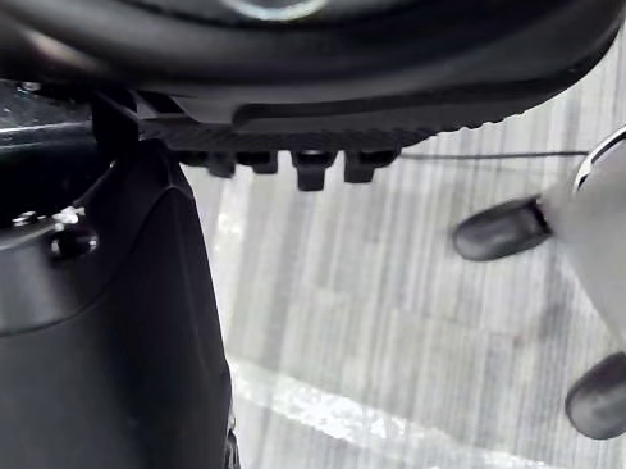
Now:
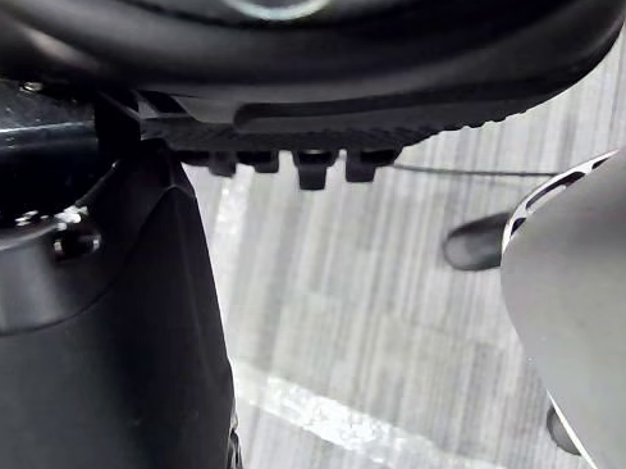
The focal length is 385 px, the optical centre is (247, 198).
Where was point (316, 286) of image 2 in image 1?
[324, 282]
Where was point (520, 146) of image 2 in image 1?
[525, 131]
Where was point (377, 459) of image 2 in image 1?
[393, 456]
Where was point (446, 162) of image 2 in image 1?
[451, 150]
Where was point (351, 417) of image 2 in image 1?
[364, 414]
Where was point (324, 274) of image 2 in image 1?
[331, 269]
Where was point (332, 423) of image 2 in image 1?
[345, 421]
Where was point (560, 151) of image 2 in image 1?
[565, 135]
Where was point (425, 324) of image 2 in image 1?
[437, 316]
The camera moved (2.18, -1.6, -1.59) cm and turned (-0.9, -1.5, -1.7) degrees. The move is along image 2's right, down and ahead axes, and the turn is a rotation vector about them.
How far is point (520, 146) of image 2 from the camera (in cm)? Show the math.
Match in image 1: (525, 131)
Lens distortion: small
Corrected for the turn = (525, 131) rotated by (0.9, 1.5, 1.7) degrees = (543, 132)
Disparity in x = 543 − 520 = 23 px
Pixels from centre = 543 − 247 = 296 px
Depth = (focal length × move right − pixels from centre × move ahead) / disparity = (385 × 2.18 − 296 × (-1.59)) / 23 = (839.3 − (-470.64)) / 23 = 1309.94 / 23 = 57.0 cm
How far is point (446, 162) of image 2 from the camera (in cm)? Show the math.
Match in image 1: (451, 150)
Lens distortion: small
Corrected for the turn = (451, 150) rotated by (0.9, 1.5, 1.7) degrees = (466, 149)
Disparity in x = 466 − 446 = 20 px
Pixels from centre = 466 − 247 = 219 px
Depth = (focal length × move right − pixels from centre × move ahead) / disparity = (385 × 2.18 − 219 × (-1.59)) / 20 = (839.3 − (-348.21)) / 20 = 1187.51 / 20 = 59.4 cm
